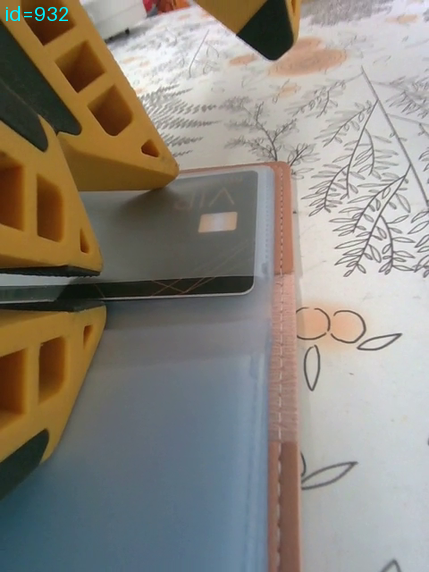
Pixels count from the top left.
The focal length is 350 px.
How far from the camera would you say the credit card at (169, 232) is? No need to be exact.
11 cm from the camera.
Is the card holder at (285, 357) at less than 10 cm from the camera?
Yes.
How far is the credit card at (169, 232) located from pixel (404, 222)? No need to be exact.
About 7 cm.
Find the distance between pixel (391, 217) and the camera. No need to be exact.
Its depth is about 10 cm.
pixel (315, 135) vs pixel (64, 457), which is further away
Pixel (315, 135), by depth.
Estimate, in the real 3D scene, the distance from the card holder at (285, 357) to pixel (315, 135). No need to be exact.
Somewhere around 11 cm.
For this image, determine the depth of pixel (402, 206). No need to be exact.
The depth is 10 cm.
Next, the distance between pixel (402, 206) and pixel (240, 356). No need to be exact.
7 cm
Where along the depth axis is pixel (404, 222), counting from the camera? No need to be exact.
Somewhere near 10 cm.
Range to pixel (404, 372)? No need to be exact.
About 7 cm from the camera.
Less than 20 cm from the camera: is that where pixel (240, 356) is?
Yes.
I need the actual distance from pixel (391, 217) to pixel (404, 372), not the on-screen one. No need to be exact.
roughly 5 cm
